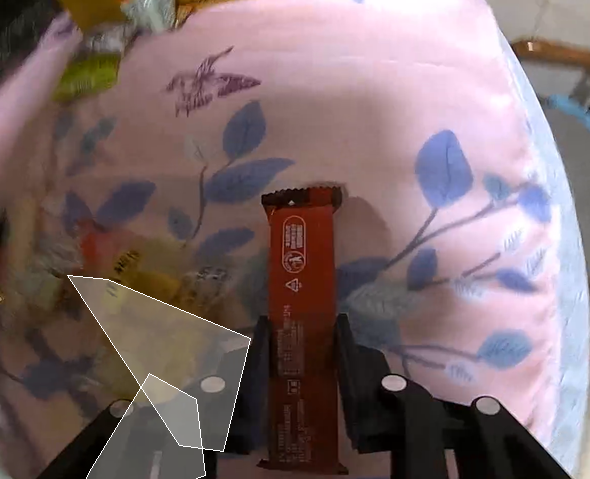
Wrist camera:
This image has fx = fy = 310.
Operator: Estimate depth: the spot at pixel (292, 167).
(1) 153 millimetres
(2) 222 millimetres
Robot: (1)
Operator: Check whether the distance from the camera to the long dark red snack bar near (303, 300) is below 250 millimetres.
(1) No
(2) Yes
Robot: (2)
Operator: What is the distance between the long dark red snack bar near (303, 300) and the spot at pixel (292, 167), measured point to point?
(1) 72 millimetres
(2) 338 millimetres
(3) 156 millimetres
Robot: (1)
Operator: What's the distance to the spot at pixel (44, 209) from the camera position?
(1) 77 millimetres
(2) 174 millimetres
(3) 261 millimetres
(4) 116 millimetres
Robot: (2)
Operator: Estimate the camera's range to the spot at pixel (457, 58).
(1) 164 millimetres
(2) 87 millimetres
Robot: (1)
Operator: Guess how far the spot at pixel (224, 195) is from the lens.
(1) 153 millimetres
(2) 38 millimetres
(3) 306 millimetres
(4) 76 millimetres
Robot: (1)
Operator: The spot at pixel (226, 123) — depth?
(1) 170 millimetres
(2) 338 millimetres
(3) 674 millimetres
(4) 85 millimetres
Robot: (1)
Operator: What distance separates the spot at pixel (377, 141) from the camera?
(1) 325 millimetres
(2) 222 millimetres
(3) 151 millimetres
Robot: (3)
